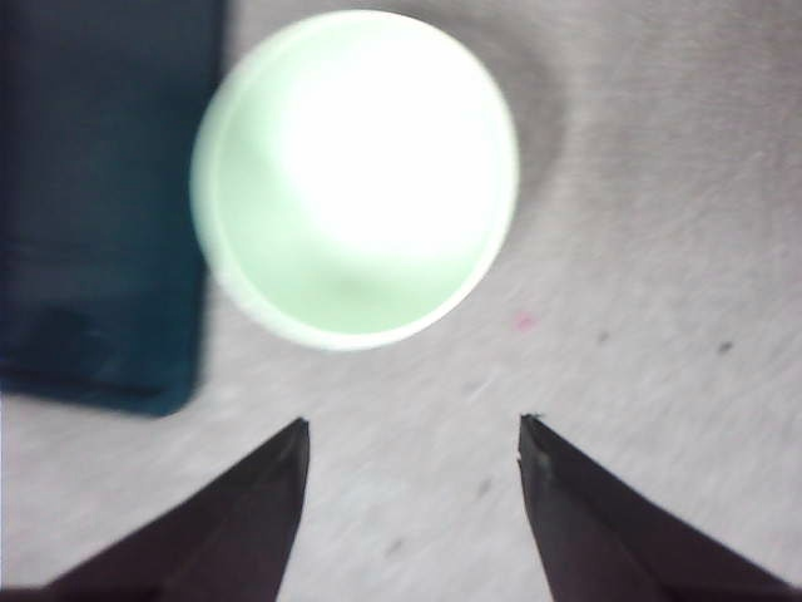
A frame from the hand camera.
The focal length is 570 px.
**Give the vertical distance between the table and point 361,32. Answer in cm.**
2.0cm

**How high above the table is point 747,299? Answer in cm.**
0.0cm

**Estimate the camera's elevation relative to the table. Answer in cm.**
27.6cm

